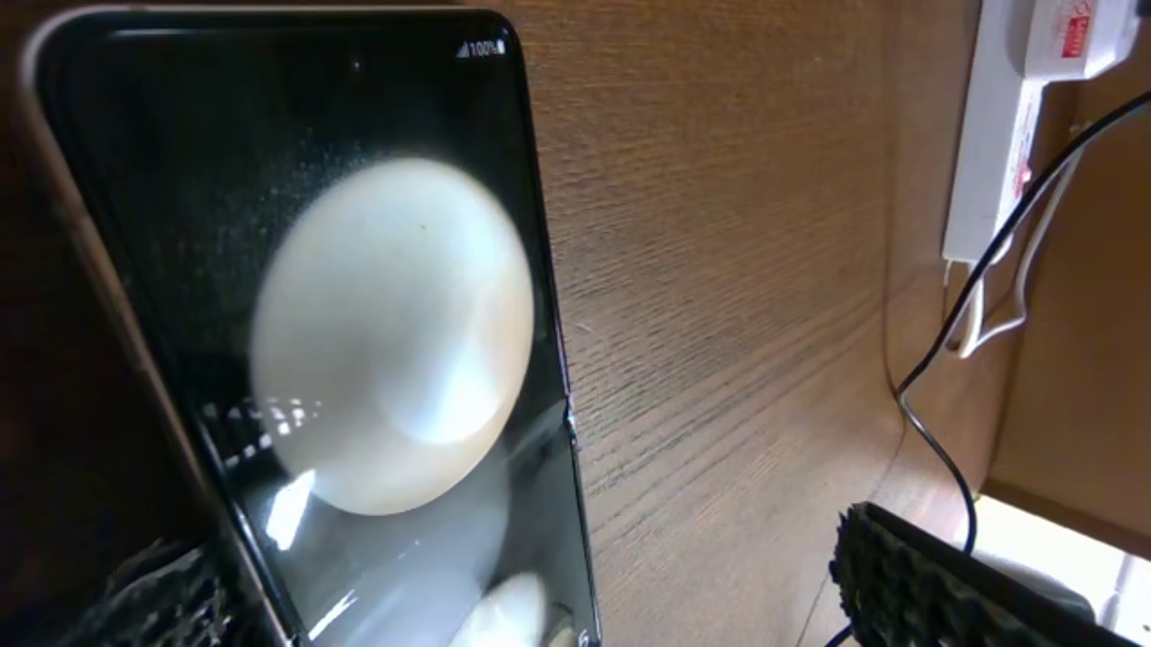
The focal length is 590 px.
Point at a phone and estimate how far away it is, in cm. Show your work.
Location: (360, 324)
Opposite edges: (130, 355), (556, 297)
Size in the image = √((556 - 130)² + (355 - 297)²) = 430 px
Real size ≈ 7.0 cm
Depth = focal length · real size / size in the image = 590 · 7.0 / 430 = 9.6 cm
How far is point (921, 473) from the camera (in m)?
0.45
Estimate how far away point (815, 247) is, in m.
0.23
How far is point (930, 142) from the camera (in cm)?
29.8
